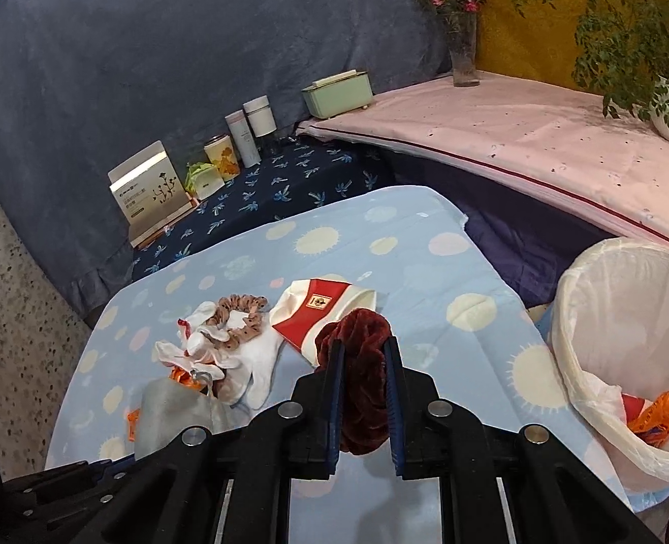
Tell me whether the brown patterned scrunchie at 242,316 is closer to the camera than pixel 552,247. Yes
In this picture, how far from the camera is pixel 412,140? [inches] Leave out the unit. 21.6
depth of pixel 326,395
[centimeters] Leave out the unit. 8.6
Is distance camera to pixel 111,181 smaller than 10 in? No
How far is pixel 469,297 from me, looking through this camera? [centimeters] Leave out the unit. 27.7
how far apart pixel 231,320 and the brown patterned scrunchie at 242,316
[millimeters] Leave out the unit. 13
